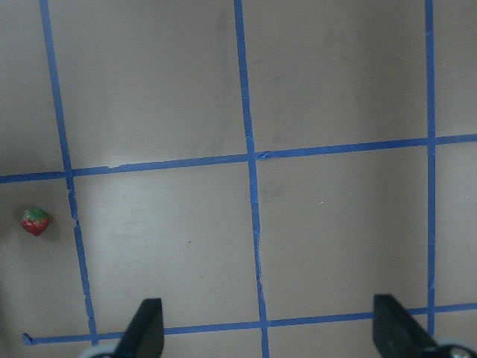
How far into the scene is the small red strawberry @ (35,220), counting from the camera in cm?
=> about 44.1 cm
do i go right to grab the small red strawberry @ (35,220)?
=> no
